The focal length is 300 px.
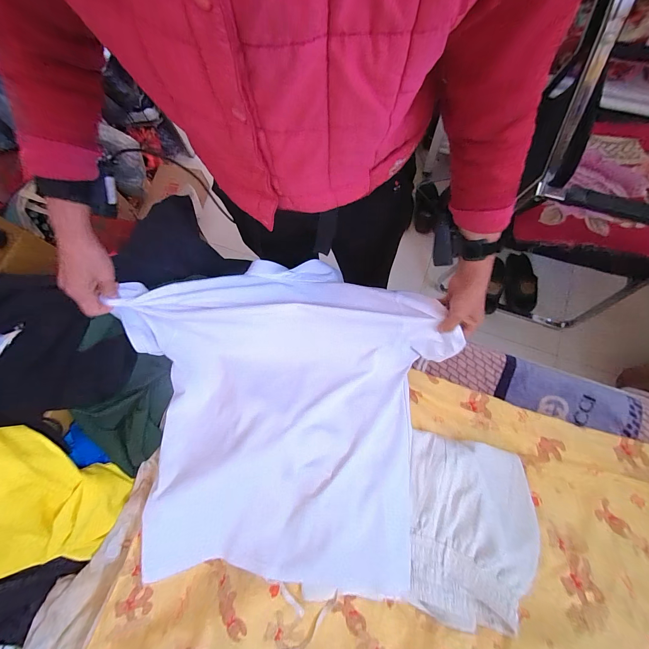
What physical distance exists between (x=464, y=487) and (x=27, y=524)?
78.8 centimetres

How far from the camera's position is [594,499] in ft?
1.930

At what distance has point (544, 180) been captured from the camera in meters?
0.711

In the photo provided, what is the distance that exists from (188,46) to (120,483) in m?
0.690

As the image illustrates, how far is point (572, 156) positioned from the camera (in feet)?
2.193

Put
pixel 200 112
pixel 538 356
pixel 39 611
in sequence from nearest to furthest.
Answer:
pixel 200 112, pixel 39 611, pixel 538 356

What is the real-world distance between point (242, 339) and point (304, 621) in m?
0.515

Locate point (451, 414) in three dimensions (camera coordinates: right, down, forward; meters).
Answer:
(0.280, 0.198, 0.654)

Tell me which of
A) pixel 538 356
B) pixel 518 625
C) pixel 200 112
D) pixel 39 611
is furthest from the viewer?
pixel 538 356

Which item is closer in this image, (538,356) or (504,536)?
(504,536)

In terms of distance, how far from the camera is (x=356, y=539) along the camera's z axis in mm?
512

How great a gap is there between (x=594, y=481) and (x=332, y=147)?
79.2 centimetres

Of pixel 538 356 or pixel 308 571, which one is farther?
pixel 538 356

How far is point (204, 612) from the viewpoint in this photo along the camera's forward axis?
20.88 inches

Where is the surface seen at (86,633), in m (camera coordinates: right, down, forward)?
(-0.437, 0.568, 0.542)

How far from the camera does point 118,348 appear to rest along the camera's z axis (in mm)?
570

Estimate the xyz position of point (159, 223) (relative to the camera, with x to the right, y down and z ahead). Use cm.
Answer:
(-36.5, -22.4, 65.5)

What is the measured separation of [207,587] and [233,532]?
0.354 ft

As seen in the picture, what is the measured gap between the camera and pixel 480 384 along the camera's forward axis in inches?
26.55

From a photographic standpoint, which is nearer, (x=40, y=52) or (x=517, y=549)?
(x=40, y=52)

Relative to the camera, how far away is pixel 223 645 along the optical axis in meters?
0.506

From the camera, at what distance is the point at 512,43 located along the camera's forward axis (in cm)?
22.4

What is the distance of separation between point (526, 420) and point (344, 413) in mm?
406
